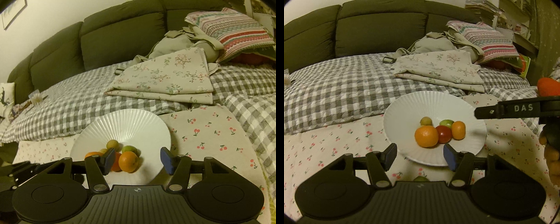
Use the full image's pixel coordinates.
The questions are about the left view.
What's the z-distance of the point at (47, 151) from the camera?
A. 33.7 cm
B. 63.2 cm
A
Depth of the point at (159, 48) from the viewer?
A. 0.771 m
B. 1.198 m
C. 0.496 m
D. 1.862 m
C
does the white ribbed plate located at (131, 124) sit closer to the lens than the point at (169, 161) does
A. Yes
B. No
B
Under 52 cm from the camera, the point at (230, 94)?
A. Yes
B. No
A
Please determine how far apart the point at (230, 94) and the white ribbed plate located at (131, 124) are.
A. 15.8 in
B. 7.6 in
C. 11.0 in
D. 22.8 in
C
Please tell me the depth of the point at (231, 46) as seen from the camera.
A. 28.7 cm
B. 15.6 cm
A
